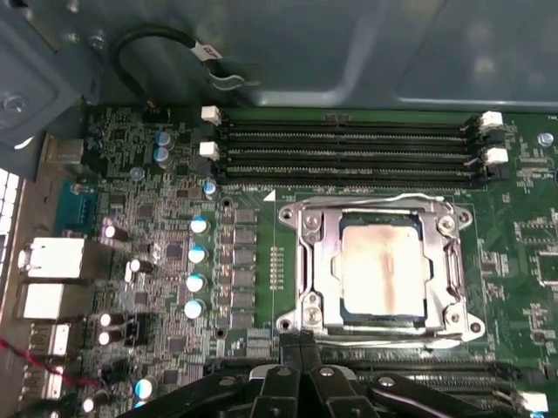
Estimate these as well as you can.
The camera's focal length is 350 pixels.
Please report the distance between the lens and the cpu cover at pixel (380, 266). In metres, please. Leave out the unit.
0.169
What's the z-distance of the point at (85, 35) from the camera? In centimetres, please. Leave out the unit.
14.0
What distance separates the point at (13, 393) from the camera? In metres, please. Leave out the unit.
0.143
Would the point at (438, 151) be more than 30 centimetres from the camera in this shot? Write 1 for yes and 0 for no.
0
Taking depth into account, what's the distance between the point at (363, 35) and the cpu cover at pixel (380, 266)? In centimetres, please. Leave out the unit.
10.6
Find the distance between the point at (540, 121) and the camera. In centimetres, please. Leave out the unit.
19.7
